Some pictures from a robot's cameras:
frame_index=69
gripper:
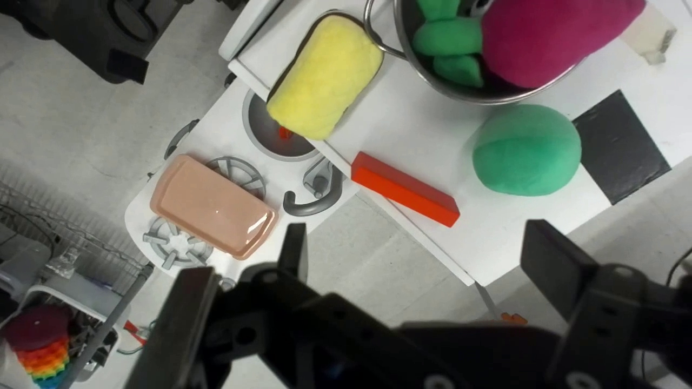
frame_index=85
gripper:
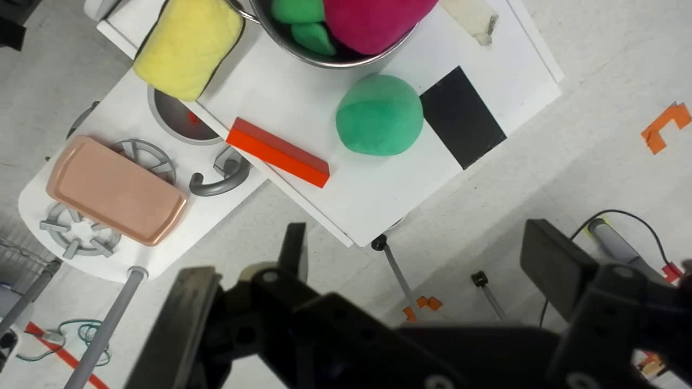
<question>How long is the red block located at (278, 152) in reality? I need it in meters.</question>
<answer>0.089 metres</answer>
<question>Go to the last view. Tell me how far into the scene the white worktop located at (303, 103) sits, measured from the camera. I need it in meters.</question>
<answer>0.337 metres</answer>
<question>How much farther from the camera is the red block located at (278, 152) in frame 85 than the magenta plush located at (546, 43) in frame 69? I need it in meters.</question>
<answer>0.121 metres</answer>
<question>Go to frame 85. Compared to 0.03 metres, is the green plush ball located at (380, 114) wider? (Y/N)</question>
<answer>Y</answer>
